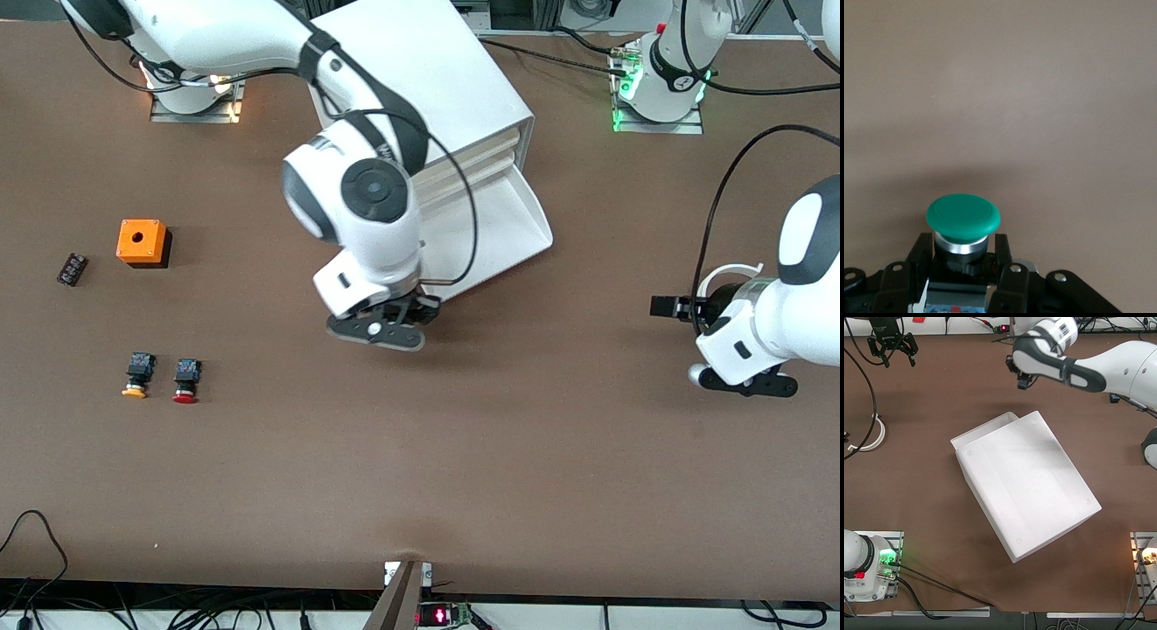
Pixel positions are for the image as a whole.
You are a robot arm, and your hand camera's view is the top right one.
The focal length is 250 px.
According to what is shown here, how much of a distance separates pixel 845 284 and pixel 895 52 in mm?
311

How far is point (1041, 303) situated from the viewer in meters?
0.105

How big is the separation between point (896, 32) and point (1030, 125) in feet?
0.720

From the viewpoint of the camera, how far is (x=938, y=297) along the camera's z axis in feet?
0.415

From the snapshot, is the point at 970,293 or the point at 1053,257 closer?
the point at 970,293

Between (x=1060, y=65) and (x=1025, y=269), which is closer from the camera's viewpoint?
(x=1025, y=269)

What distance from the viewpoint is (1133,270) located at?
14.66 inches

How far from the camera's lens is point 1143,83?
353mm

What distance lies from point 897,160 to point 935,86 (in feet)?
0.375

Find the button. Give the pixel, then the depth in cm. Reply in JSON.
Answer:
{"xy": [963, 219], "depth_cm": 12.6}

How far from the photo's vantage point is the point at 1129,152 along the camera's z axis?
0.359 m

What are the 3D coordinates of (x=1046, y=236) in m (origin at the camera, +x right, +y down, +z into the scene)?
(0.064, 0.114, 0.361)

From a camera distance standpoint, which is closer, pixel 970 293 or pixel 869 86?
pixel 970 293

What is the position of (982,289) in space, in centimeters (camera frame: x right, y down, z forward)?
(-1.0, 6.8, 12.7)

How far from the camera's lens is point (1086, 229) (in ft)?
1.193

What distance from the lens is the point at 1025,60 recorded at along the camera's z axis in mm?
341

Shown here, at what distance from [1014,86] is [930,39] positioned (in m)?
0.128

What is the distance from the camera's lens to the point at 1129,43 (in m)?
0.348
